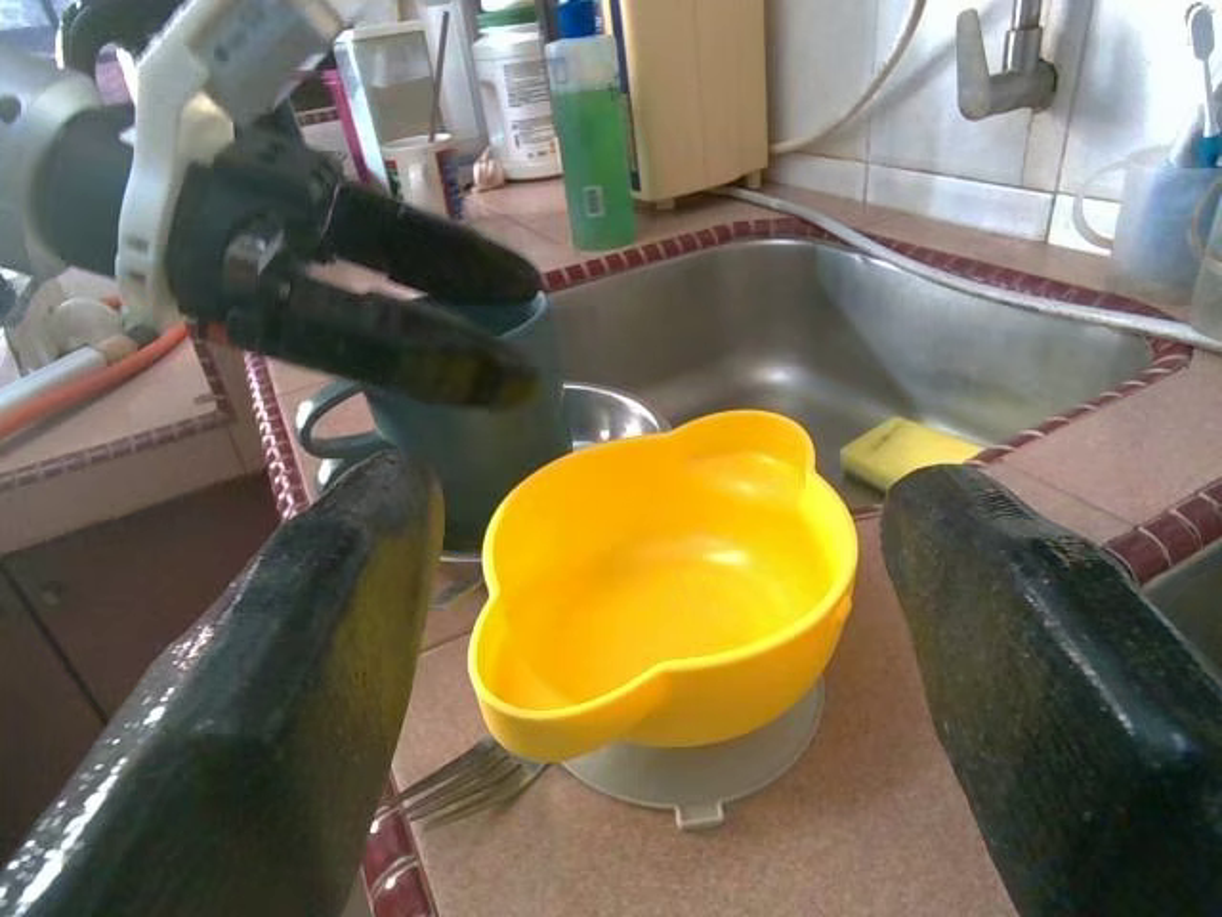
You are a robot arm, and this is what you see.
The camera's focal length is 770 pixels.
What's the depth to the yellow bowl?
1) 13.1 centimetres
2) 26.3 centimetres
3) 37.3 centimetres
4) 18.5 centimetres
=> 2
Looking at the yellow bowl, how wide is it?
1) 10.8 centimetres
2) 23.9 centimetres
3) 16.1 centimetres
=> 1
